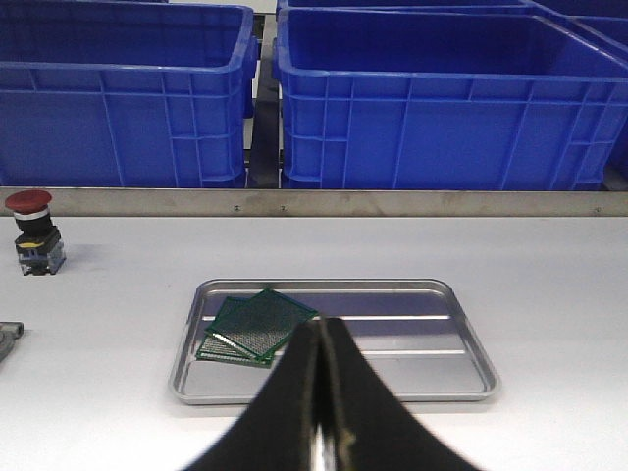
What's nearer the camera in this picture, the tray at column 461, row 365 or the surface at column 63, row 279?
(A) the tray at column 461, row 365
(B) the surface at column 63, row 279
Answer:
A
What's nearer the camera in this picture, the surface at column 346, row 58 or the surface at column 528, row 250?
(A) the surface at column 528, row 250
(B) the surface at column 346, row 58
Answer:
A
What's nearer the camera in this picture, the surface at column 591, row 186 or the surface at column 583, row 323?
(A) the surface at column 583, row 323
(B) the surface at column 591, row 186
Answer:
A
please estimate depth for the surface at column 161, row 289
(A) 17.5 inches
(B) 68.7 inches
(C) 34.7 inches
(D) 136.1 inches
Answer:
A
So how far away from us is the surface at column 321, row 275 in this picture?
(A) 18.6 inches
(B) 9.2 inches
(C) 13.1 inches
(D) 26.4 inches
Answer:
A
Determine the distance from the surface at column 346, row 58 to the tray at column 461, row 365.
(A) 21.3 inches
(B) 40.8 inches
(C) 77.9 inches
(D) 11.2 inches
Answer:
A
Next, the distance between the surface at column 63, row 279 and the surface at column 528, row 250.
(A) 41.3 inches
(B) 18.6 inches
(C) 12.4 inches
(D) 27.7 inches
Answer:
B
